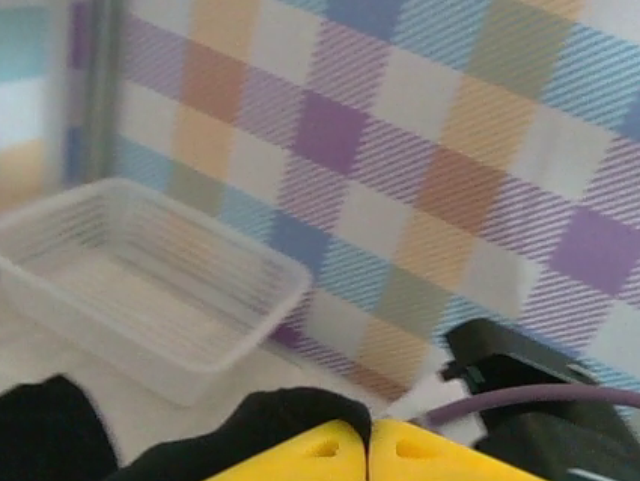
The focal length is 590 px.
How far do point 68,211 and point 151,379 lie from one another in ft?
0.908

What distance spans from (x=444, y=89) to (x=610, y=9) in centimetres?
18.4

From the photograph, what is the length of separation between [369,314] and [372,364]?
0.082 meters

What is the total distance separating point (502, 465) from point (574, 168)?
2.023ft

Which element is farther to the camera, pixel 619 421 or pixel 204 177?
pixel 204 177

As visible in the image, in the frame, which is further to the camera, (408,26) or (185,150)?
(185,150)

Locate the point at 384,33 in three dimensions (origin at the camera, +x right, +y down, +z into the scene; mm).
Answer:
(73, -232, 656)

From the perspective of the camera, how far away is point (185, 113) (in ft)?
2.688

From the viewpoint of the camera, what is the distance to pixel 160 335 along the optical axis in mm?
789

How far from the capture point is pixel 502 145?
650 millimetres

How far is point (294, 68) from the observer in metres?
0.722

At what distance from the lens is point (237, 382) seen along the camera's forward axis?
2.482 feet

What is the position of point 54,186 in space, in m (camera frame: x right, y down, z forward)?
(-0.378, -0.078, 0.870)

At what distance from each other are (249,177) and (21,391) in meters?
0.370

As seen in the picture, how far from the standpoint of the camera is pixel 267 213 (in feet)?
2.713

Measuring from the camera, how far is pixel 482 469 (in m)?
0.072

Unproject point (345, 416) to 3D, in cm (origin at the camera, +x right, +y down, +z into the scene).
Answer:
(0.4, 2.7, 9.0)

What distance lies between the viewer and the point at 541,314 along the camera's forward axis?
2.328 ft

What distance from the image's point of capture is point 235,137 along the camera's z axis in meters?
0.801

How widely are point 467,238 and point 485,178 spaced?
81mm

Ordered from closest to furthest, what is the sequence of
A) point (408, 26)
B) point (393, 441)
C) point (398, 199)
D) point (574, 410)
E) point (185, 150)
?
point (393, 441), point (574, 410), point (408, 26), point (398, 199), point (185, 150)

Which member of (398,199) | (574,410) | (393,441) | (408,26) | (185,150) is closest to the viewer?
(393,441)

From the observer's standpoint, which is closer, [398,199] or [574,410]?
[574,410]
